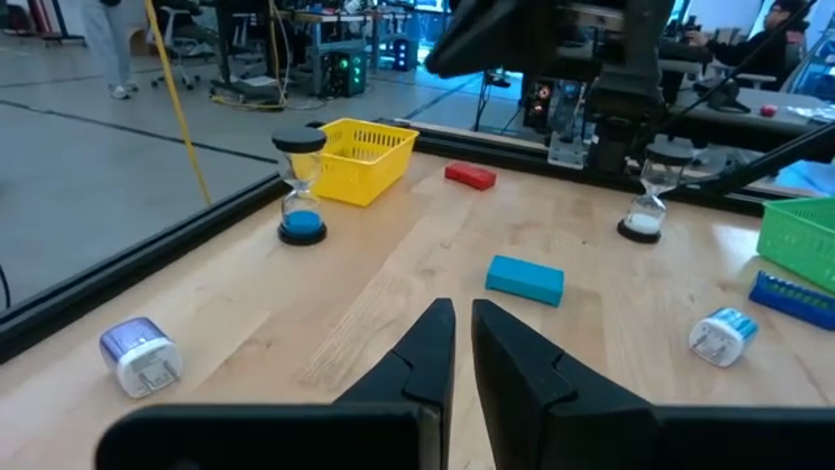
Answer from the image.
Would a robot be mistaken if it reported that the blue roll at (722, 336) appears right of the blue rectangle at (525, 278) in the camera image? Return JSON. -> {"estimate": "no"}
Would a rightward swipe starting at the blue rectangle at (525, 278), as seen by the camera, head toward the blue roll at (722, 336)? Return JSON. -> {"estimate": "yes"}
